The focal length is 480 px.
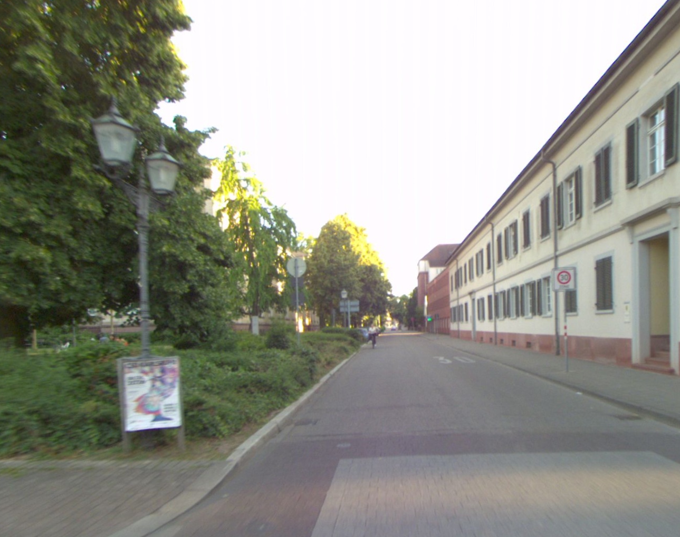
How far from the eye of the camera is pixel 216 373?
38.2 ft

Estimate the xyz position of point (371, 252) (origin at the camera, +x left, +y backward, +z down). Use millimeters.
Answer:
(-5579, -77448, -2116)

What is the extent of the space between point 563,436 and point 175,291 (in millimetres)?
9772

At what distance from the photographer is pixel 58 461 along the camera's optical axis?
6.10 metres

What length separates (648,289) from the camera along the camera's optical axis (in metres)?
12.2

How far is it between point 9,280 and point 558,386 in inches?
509

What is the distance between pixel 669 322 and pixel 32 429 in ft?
46.3

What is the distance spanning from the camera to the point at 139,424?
19.3 feet

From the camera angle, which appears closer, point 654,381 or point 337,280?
point 654,381

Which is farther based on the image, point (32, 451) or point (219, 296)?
point (219, 296)

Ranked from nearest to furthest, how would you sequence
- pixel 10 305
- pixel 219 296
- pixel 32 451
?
pixel 32 451, pixel 10 305, pixel 219 296

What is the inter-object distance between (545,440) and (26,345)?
14.0 m

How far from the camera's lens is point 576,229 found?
16917 mm

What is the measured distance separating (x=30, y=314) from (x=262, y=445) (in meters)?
10.8

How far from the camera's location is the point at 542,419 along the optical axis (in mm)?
7845

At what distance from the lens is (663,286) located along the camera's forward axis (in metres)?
12.2

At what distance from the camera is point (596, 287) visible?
15019mm

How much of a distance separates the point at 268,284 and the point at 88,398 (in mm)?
38520

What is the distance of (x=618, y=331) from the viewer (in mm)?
13397

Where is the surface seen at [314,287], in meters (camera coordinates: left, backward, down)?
(2.44, -53.99, 2.44)

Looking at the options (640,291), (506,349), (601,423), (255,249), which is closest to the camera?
(601,423)

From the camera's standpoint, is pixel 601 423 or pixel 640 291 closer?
pixel 601 423

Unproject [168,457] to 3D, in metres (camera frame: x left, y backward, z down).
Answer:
(2.16, -6.10, 2.44)
